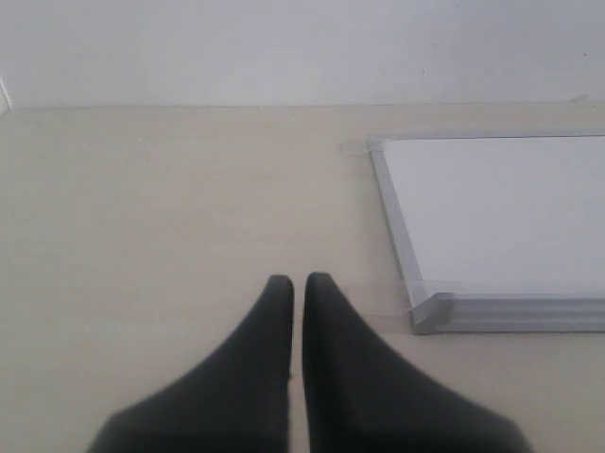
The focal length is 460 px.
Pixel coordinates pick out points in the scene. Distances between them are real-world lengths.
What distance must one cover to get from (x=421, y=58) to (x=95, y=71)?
45.0 centimetres

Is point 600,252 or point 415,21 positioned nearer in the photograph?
point 600,252

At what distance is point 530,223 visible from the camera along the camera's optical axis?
16.99 inches

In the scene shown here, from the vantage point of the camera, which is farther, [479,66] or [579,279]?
[479,66]

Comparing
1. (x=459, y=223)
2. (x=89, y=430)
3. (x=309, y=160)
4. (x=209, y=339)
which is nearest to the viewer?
(x=89, y=430)

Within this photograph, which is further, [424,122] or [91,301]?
[424,122]

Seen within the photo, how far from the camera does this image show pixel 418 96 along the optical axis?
0.659 metres

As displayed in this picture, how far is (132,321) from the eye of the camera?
1.155 feet

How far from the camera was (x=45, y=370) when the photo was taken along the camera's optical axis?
1.045ft

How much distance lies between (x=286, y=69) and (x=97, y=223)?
1.086 feet

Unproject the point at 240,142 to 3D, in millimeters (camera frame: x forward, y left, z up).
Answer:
(591, 77, 80)

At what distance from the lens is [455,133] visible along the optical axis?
1.910ft

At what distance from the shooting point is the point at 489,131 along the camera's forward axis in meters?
0.585

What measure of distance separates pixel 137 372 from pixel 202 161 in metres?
0.289

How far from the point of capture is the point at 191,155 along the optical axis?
56.7 cm

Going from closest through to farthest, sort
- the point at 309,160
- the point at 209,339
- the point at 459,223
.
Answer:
the point at 209,339 → the point at 459,223 → the point at 309,160

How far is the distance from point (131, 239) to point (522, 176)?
0.403 m

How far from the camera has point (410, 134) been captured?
586 millimetres

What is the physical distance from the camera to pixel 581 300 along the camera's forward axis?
13.65 inches

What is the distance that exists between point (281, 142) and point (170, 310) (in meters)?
0.288

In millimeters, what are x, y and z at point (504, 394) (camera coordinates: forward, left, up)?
(292, -127, -117)

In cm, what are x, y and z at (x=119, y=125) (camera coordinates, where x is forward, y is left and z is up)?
(64.7, 25.0, 11.1)
